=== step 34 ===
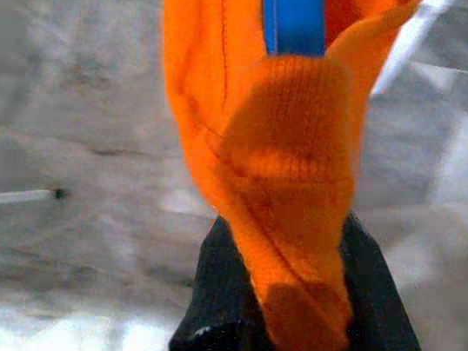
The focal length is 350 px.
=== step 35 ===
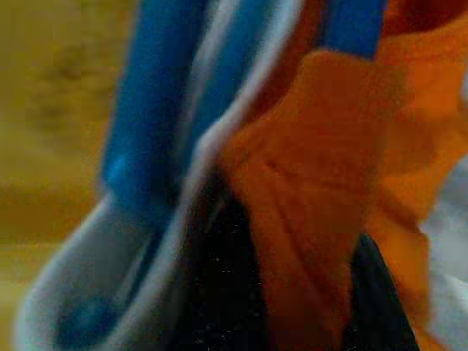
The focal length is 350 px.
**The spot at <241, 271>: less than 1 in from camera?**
no

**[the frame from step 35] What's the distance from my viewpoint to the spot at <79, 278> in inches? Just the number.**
2.9

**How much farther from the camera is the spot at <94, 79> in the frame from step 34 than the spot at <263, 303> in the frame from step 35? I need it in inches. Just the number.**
39.6

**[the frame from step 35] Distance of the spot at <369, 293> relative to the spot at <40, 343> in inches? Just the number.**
2.3

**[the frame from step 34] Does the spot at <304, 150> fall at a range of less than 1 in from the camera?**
no

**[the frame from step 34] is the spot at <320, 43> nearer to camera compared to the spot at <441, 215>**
yes

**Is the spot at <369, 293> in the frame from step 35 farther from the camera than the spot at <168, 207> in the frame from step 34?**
no

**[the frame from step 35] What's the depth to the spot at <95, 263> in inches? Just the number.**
2.9

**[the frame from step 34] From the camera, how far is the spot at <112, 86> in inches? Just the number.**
41.3

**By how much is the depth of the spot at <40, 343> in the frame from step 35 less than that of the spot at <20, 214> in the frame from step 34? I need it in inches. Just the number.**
32.3

